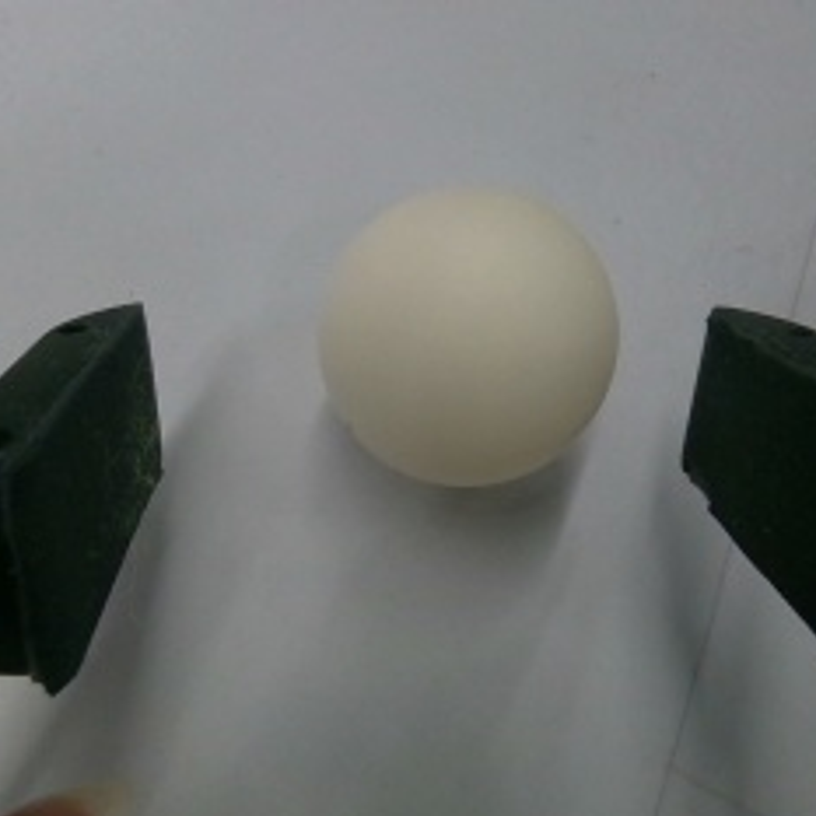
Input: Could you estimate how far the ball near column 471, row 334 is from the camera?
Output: around 85 millimeters
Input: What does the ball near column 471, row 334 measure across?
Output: around 37 millimeters
